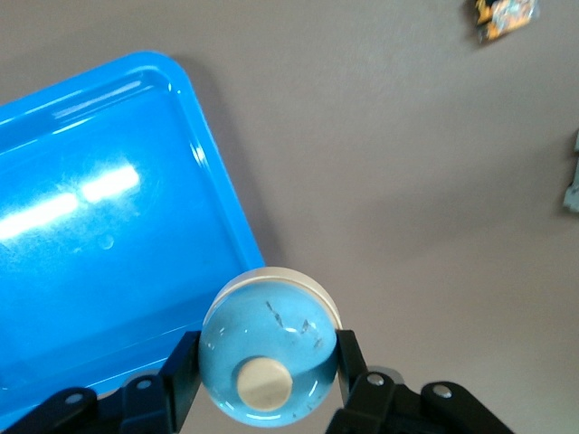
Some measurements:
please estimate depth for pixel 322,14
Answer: 0.297 meters
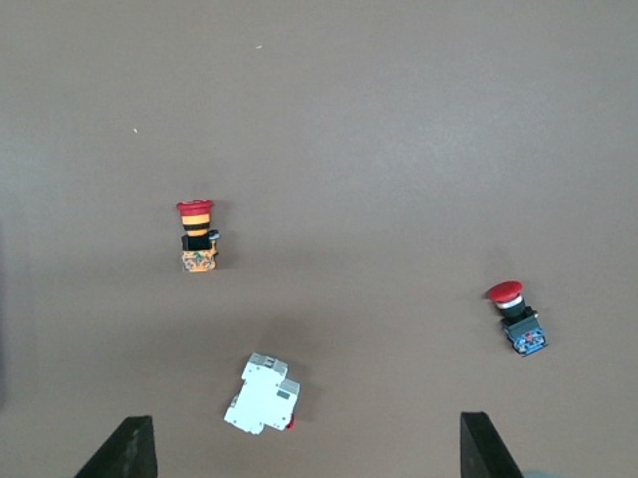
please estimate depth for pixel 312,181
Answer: 0.583 meters
